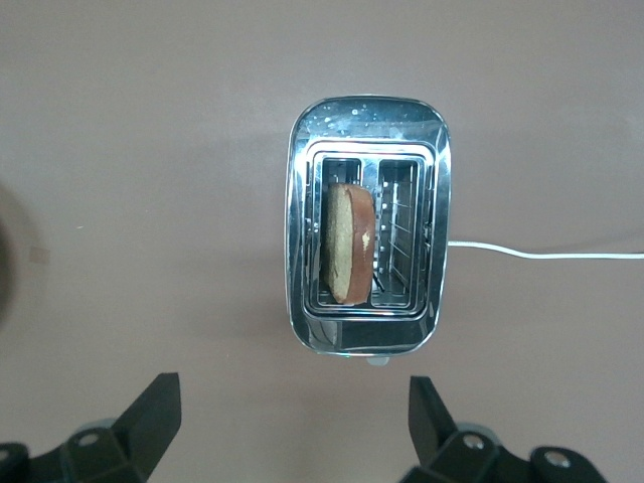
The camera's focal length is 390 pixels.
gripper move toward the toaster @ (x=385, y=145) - 6.8 centimetres to the right, 12.5 centimetres up, 20.2 centimetres forward
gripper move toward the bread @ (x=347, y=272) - 3.2 centimetres to the right, 1.6 centimetres up, 16.5 centimetres forward
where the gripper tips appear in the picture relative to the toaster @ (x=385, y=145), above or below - below
